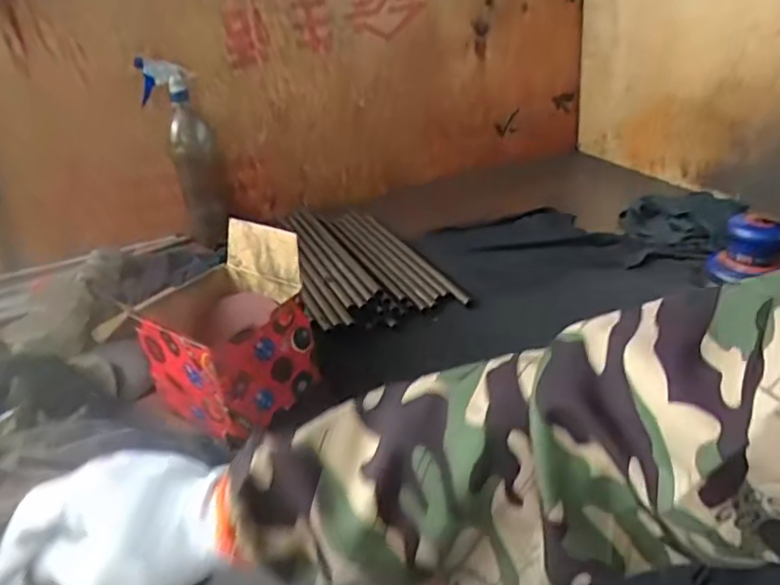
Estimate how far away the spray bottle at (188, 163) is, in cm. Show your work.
Opposite edges: (149, 57), (222, 245)
True span ≈ 32.1 cm
Span in pixels = √((222 − 149)² + (245 − 57)²) = 202 px
Focal length ≈ 620 px
Depth = focal length × true span / span in pixels = 620 × 32.1 / 202 = 98.5 cm
